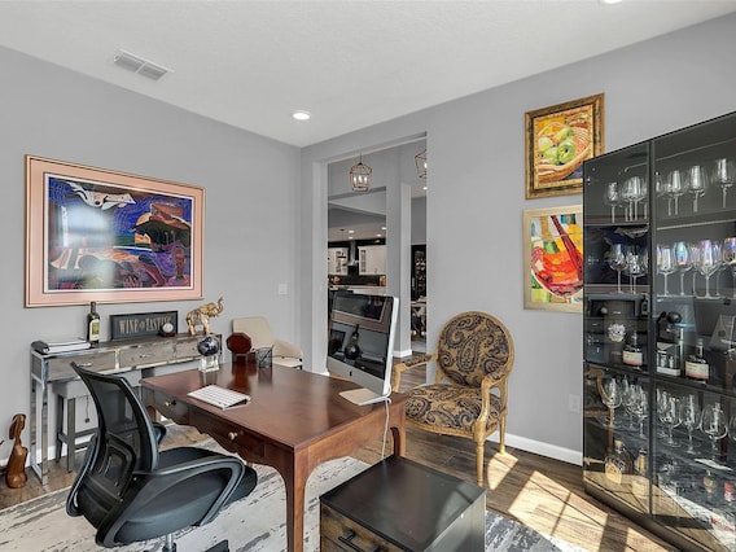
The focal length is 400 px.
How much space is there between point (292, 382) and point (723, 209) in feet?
7.81

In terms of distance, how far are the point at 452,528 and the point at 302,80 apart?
3135 mm

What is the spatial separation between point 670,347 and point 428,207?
7.08 feet

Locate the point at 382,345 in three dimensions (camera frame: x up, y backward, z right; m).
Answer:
(-0.31, -1.78, 0.07)

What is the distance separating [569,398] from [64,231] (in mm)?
3972

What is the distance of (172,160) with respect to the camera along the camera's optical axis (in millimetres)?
3720

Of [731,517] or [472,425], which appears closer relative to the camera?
[731,517]

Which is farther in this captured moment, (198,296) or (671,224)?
(198,296)

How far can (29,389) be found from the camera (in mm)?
2876

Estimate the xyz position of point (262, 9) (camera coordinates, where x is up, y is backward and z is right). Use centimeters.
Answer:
(154, -231, -61)

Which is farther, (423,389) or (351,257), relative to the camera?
(351,257)

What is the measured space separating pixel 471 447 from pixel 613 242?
1841mm

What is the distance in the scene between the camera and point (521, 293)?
312 centimetres

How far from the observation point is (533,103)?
121 inches

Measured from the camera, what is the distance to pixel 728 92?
2.32 m

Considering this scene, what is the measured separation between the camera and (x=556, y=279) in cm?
295

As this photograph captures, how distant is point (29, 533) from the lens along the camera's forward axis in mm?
2088

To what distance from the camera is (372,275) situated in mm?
11851

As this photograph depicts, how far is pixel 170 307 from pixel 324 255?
1891mm

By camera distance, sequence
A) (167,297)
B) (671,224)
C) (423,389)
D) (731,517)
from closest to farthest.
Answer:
(731,517) → (671,224) → (423,389) → (167,297)

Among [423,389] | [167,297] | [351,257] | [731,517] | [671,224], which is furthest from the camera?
[351,257]

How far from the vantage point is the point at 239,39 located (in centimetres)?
261

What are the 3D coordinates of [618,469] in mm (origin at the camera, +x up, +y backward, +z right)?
(-1140, -2326, 1476)
